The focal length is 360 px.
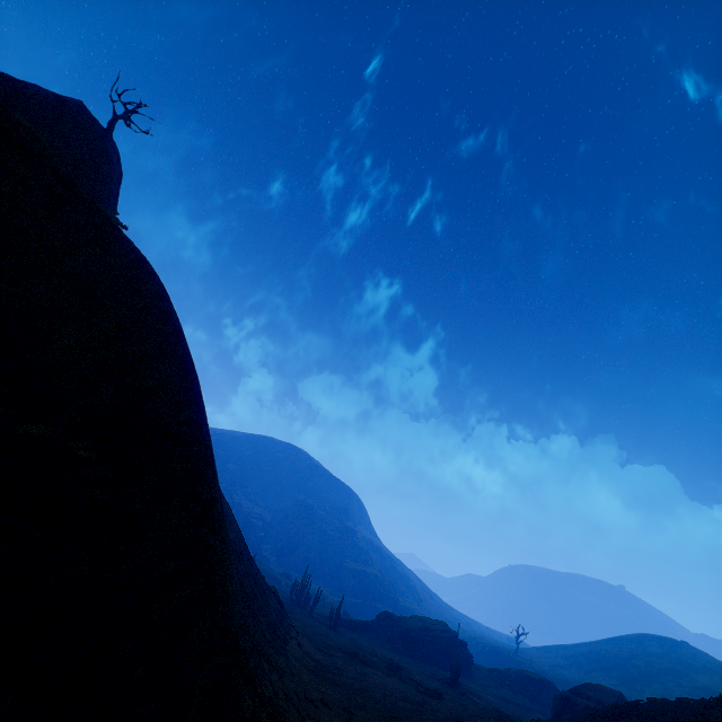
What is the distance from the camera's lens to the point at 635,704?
65.1 feet

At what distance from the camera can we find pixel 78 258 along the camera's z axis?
10.8 m

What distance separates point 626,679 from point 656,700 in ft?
241

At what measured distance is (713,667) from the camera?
7362cm

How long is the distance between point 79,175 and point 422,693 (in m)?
39.7

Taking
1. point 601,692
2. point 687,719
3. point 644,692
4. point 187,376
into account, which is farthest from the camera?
point 644,692

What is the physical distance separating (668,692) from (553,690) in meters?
35.1

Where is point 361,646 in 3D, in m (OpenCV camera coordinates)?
(0.06, 31.61, 39.91)

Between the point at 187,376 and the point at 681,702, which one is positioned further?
the point at 681,702

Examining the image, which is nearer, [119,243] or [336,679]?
[119,243]

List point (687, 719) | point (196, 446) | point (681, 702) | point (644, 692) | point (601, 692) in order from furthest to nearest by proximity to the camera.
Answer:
1. point (644, 692)
2. point (601, 692)
3. point (681, 702)
4. point (687, 719)
5. point (196, 446)

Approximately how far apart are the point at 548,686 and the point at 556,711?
2797 centimetres

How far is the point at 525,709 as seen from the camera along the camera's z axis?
4206 cm

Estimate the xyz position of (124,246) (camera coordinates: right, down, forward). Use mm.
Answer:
(-8071, -3910, 12328)

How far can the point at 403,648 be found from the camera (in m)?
48.4

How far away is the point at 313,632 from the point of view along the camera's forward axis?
120 ft

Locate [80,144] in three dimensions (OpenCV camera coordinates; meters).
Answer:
(-13.38, -10.31, 17.23)

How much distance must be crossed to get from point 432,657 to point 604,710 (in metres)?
33.7

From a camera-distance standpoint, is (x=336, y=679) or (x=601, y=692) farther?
(x=601, y=692)

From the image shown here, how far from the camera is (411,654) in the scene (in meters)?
47.7

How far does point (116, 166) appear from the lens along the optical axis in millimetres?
20703

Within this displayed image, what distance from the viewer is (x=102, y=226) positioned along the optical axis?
39.9 feet

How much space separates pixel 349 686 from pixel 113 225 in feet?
87.8
